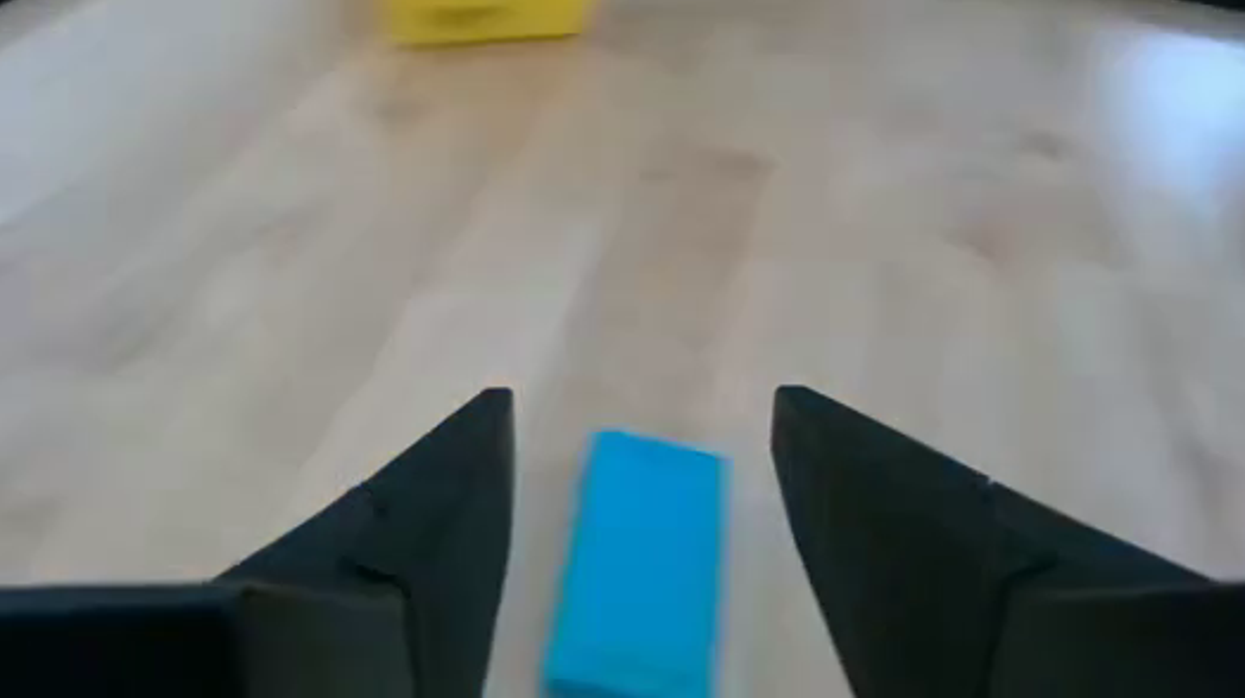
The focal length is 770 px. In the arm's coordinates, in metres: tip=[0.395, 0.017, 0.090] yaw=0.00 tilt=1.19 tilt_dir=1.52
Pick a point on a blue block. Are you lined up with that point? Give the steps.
Blue block: at (635, 627)
Going straight down, the gripper lands at: (574, 640)
Offset right in the picture ≈ 0.013 m
Offset up in the picture ≈ 0.003 m
Picture right, in the arm's axes = (cos(yaw), sin(yaw)) = (cos(0.00), sin(0.00)) = (1.000, 0.000)
Picture up, in the arm's axes = (-sin(yaw), cos(yaw)) = (0.000, 1.000)
Move = offset right × picture right + offset up × picture up = 0.013 × (1.000, 0.000) + 0.003 × (0.000, 1.000) = (0.013, 0.003) m
Goal = tip + move = (0.395, 0.017) + (0.013, 0.003) = (0.408, 0.020) m
Length of the move = √(0.013² + 0.003²) = 0.013 m
Lined up (within 0.02 m)? 0.013 < 0.02, so yes
